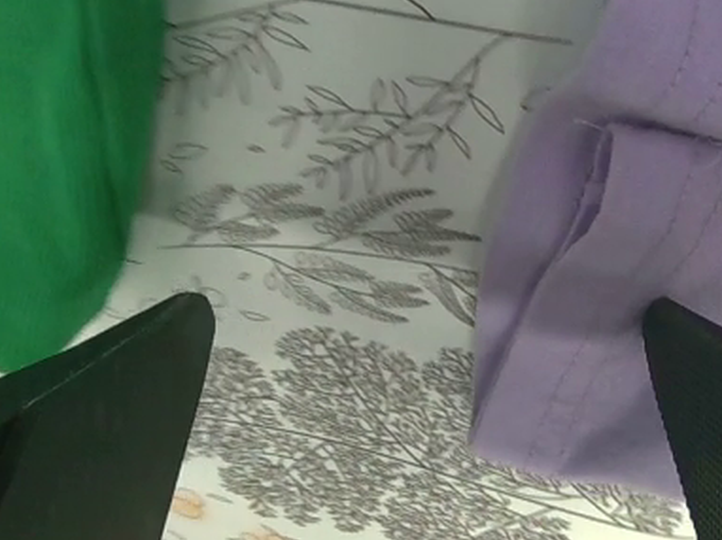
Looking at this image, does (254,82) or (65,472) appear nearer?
(65,472)

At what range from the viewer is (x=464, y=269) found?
0.512 feet

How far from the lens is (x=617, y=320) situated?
144mm

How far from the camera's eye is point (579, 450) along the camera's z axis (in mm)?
167

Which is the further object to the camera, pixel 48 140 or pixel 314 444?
pixel 314 444

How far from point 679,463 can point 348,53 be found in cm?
9.4

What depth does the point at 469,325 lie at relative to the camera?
0.540 ft

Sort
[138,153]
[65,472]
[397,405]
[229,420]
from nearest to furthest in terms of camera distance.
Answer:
[65,472] → [138,153] → [397,405] → [229,420]

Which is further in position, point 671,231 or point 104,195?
point 104,195

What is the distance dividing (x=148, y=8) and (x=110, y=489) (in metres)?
0.081

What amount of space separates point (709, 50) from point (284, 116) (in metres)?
0.079

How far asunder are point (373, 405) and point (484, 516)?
4.7 cm

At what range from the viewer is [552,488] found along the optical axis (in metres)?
0.188

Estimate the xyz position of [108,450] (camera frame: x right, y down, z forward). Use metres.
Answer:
(-0.036, 0.025, 0.110)

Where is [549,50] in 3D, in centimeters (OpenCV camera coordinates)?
(3.2, -3.8, 12.3)

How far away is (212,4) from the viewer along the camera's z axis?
138 mm

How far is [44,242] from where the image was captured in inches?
6.25

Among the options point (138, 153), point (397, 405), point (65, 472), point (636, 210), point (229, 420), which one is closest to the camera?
point (65, 472)

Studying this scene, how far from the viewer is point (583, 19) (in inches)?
4.65

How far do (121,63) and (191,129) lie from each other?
0.96 inches

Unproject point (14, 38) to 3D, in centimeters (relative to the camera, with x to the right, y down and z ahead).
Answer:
(-6.2, -4.2, 13.7)

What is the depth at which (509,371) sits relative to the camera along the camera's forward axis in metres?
0.158
